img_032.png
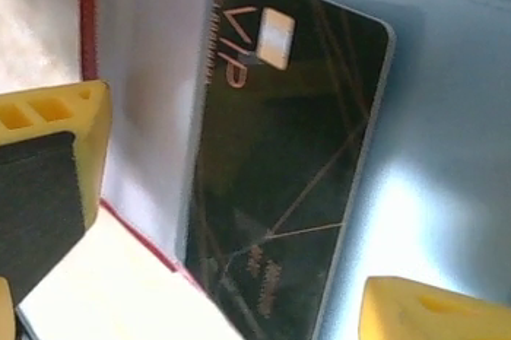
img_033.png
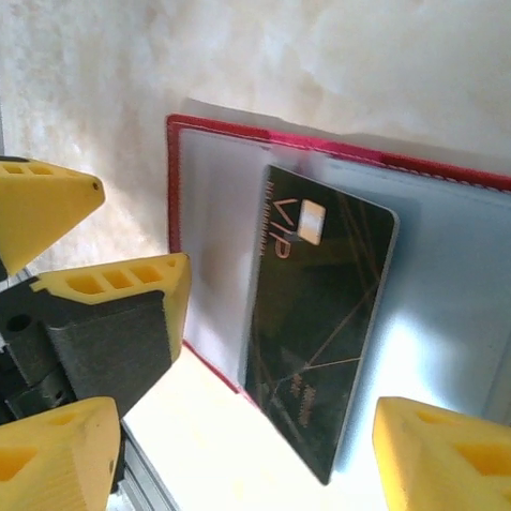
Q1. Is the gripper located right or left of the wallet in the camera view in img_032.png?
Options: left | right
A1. left

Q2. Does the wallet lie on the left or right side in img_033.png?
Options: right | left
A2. right

